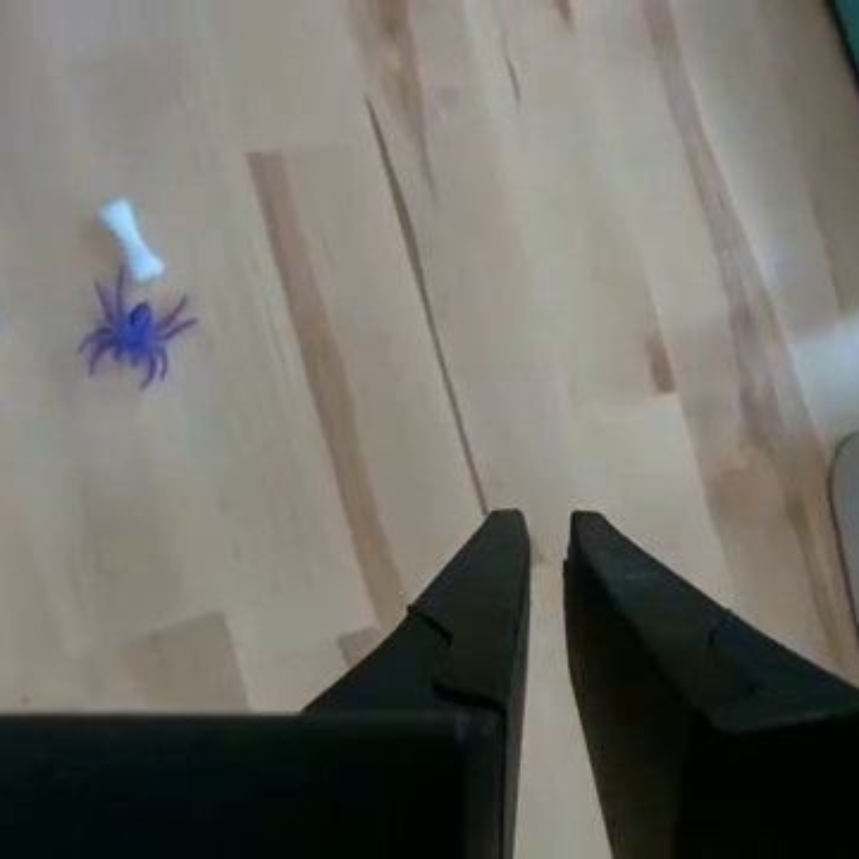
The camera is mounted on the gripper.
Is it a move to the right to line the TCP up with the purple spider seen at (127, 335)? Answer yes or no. no
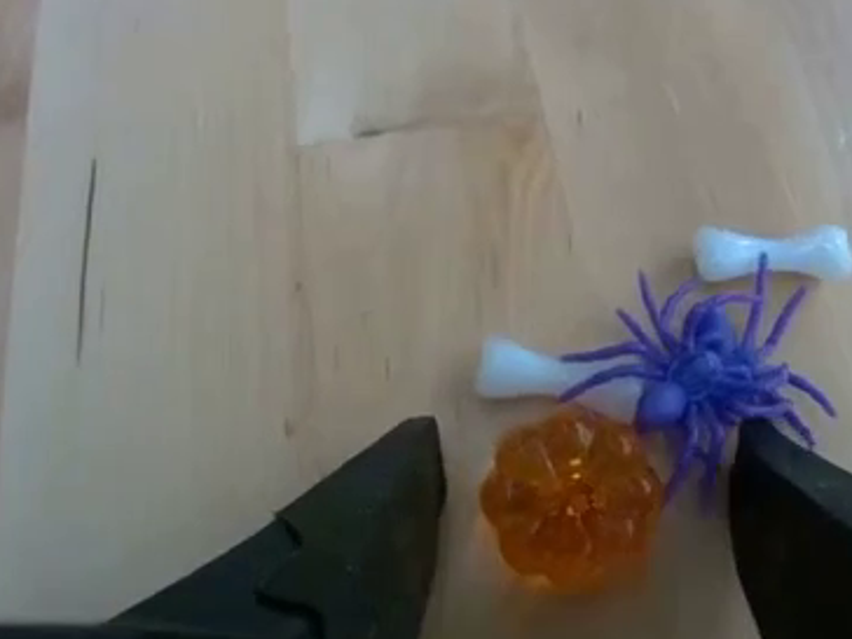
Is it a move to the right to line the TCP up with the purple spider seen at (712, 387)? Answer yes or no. yes
